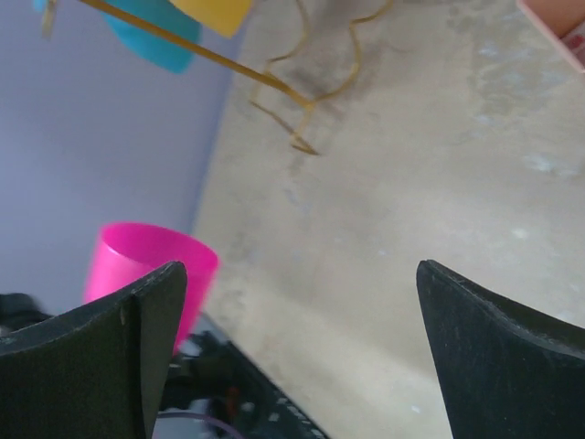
Prompt: Report the depth value at the surface at x=367, y=102. Answer in a sentence.
Response: The distance between the lens and the surface at x=367, y=102 is 0.507 m.

Prompt: Tell me the distance from the camera to the surface at x=547, y=365. Answer in a sentence.
Response: The surface at x=547, y=365 sits 0.067 m from the camera.

Prompt: Would the surface at x=578, y=358 be more than 0.041 m from the camera in this shot?
Response: Yes

Prompt: Can you tell if the surface at x=394, y=150 is closer to the camera than the surface at x=193, y=161?
Response: Yes

Prompt: Which object has the greater depth, the surface at x=128, y=417 or the surface at x=159, y=303? Answer in a sentence.
Response: Between the surface at x=128, y=417 and the surface at x=159, y=303, the greater distance from the camera belongs to the surface at x=159, y=303.

